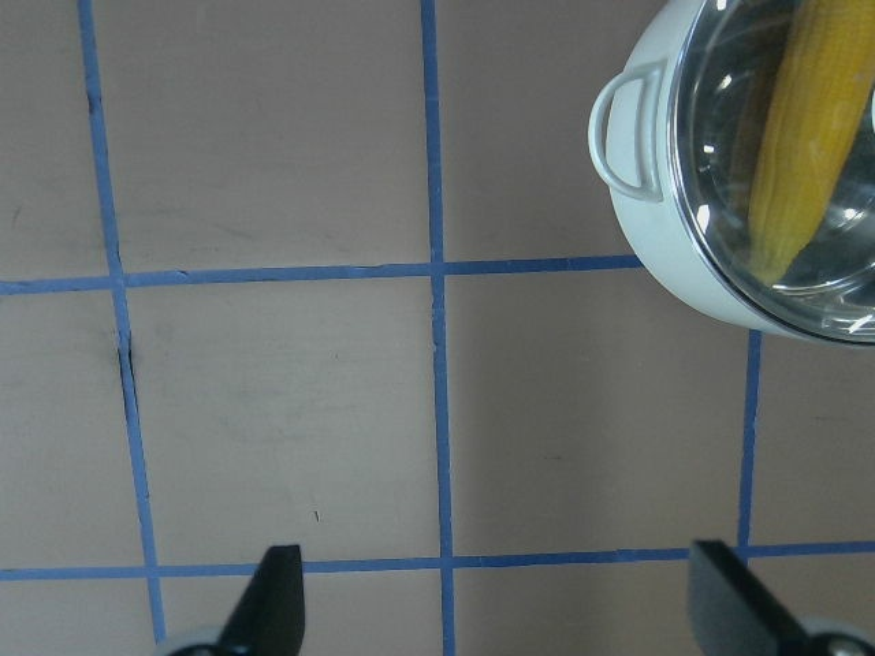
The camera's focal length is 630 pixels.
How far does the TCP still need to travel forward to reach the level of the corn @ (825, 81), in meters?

It's 0.220 meters.

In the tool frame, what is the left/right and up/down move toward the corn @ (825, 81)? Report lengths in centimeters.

You'd move 20.8 centimeters to the right and 17.9 centimeters up.

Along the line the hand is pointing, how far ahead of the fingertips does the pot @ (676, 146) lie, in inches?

The pot @ (676, 146): 7.1 inches.

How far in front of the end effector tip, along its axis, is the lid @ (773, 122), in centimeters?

The lid @ (773, 122): 24.2 centimeters.

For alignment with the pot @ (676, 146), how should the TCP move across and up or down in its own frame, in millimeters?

Aligning the claw with the pot @ (676, 146) in the end effector's frame takes 109 millimeters to the right and 134 millimeters up.

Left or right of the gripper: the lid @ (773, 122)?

Easy: right.

